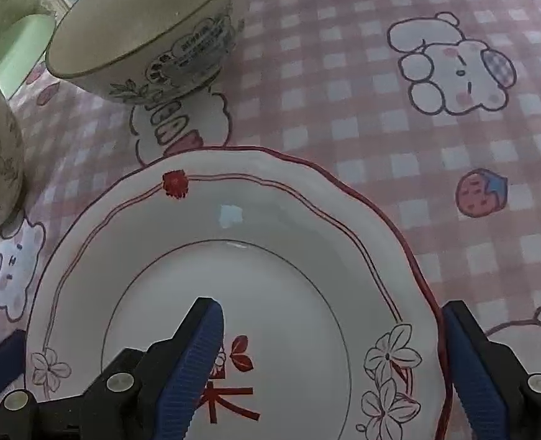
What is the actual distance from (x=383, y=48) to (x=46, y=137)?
0.814 feet

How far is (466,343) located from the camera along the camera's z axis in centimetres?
8.6

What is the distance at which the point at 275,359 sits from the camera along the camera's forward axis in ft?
0.428

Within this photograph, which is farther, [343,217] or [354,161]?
[354,161]

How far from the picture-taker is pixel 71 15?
190mm

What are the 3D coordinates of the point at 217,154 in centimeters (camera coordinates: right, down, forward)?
(-2.1, -2.5, 14.6)

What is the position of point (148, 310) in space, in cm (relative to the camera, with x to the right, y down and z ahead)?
(-5.5, 4.0, 16.1)

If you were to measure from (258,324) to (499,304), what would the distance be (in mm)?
92

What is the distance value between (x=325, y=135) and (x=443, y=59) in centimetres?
7.8

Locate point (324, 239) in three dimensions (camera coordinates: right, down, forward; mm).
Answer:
(18, 6, 126)

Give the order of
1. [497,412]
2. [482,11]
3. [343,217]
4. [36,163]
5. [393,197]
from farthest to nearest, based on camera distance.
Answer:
1. [36,163]
2. [482,11]
3. [393,197]
4. [343,217]
5. [497,412]

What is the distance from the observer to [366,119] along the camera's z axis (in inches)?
6.88

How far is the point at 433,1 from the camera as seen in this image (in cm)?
19.4

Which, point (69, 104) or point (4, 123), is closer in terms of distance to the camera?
point (4, 123)

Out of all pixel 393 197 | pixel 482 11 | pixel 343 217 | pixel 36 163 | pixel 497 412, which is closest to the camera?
pixel 497 412

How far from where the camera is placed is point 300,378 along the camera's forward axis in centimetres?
12.5

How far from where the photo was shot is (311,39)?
207 mm

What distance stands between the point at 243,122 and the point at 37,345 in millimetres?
150

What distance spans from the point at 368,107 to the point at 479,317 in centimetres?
11.1

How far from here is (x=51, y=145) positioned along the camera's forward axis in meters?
0.251

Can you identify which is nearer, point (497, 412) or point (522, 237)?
point (497, 412)

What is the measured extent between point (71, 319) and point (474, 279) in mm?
171

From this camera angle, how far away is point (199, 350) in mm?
98
